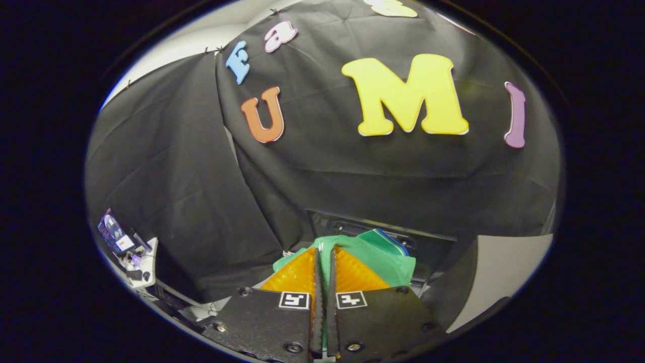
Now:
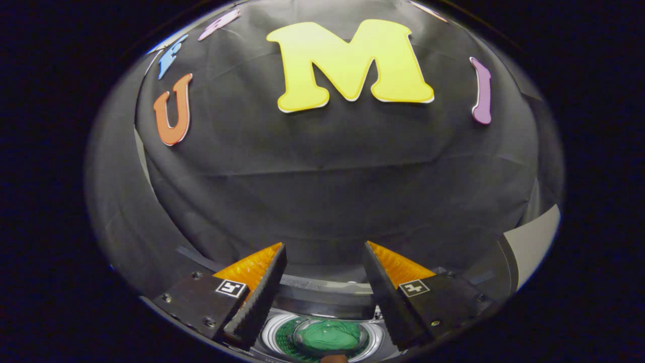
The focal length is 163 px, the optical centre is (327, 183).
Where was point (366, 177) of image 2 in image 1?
[417, 180]
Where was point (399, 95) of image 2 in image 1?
[442, 129]
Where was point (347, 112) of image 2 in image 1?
[405, 137]
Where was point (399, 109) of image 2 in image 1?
[439, 137]
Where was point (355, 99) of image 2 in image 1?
[410, 130]
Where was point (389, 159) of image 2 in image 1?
[432, 169]
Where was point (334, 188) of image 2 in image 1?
[397, 185]
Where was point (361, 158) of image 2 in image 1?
[414, 167]
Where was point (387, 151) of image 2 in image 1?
[431, 164]
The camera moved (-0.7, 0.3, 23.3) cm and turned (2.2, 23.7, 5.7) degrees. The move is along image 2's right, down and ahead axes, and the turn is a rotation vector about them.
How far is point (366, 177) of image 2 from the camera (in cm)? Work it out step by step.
Match in image 1: (417, 180)
Lens distortion: too large to triangulate
Estimated depth ≈ 38.1 cm
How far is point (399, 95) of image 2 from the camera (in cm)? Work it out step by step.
Match in image 1: (442, 129)
Lens distortion: too large to triangulate
Estimated depth ≈ 26.1 cm
